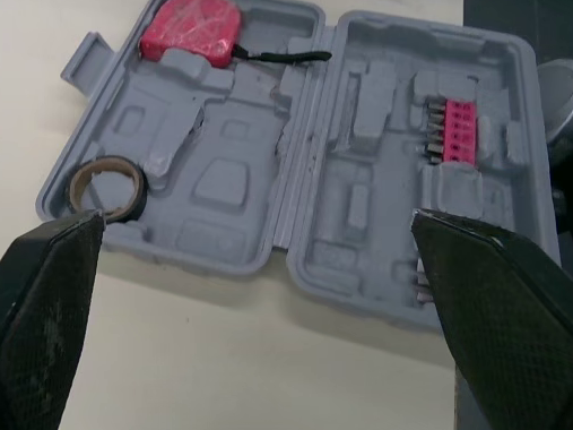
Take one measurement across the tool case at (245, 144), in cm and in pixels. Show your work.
Real span ≈ 24.5 cm
Endpoints: (82, 117), (550, 195)
Span in pixels = √((550 − 82)² + (195 − 117)²) = 474 px
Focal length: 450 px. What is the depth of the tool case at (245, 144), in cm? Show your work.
Depth = focal length × real span ÷ span in pixels = 450 × 24.5 ÷ 474 = 23.3 cm
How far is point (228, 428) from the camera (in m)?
0.185
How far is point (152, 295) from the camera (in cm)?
21.6
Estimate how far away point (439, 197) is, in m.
0.220
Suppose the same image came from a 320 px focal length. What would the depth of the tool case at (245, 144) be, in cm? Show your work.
Depth = focal length × real span ÷ span in pixels = 320 × 24.5 ÷ 474 = 16.5 cm
